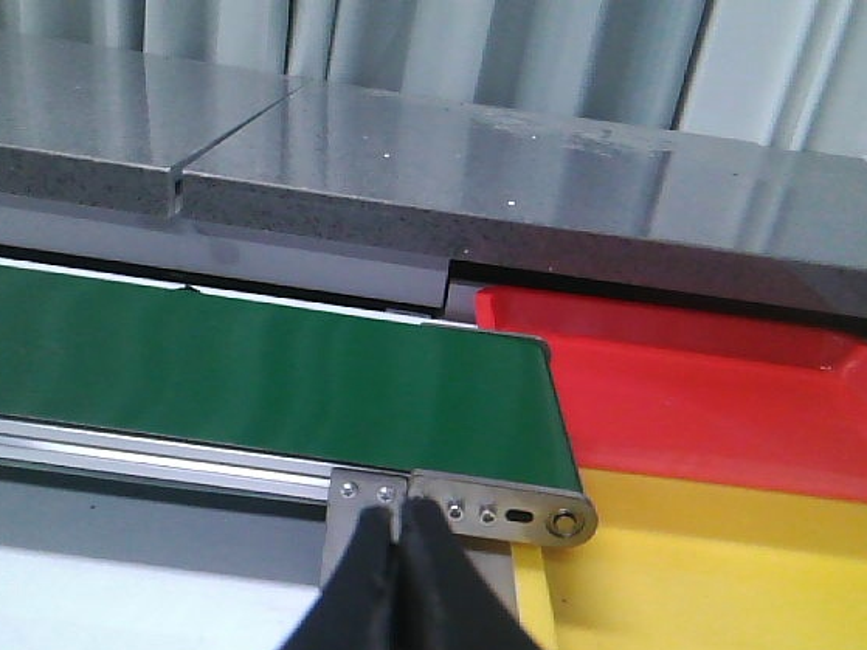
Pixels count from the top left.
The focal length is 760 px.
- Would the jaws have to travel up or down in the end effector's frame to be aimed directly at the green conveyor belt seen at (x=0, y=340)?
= down
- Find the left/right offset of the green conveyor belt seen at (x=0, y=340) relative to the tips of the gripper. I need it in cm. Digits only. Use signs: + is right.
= -19.8
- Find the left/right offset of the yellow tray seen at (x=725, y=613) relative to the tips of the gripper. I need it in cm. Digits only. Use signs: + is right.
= +15.3
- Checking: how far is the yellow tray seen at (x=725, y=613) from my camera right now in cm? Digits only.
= 36.6
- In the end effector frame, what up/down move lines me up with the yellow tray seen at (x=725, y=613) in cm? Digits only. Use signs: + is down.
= +17.2
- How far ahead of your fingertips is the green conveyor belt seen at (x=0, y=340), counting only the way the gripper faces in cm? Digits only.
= 25.8
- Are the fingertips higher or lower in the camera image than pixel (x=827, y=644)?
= higher
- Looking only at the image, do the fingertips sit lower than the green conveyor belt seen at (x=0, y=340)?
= yes
